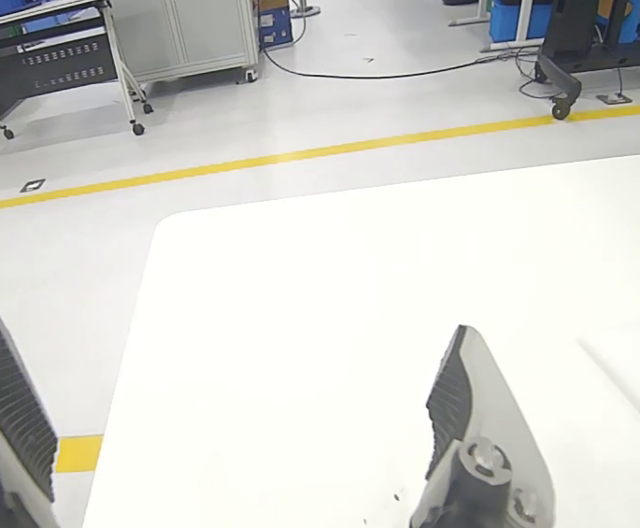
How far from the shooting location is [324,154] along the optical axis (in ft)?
7.000

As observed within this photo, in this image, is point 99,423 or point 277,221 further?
point 99,423

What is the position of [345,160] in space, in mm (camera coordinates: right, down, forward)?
(106, -456, 2074)

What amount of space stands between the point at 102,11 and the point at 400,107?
1670 millimetres

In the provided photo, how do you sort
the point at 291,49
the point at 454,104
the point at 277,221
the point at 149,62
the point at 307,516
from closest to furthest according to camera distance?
the point at 307,516
the point at 277,221
the point at 454,104
the point at 149,62
the point at 291,49

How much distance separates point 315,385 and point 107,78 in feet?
9.193

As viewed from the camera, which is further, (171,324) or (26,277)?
(26,277)

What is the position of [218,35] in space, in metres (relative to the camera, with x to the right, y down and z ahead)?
(-0.656, -1.474, 2.931)

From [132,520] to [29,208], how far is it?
2107mm

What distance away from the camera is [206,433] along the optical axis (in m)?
0.303

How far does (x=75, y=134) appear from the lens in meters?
2.576

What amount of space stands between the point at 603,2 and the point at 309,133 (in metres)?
1.674

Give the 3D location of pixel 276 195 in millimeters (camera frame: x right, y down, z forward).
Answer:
(-183, -283, 1891)

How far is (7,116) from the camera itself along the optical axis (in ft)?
9.830

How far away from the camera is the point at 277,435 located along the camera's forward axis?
11.85 inches

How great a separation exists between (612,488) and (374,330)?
0.179 m

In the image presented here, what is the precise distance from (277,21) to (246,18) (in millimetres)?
727

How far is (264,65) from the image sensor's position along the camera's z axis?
3211mm

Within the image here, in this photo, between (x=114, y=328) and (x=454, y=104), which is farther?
(x=454, y=104)

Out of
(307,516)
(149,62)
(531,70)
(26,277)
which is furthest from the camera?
(149,62)

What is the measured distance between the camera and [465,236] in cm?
45.4

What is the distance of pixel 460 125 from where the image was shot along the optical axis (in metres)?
2.248

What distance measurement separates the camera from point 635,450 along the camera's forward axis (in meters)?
0.291
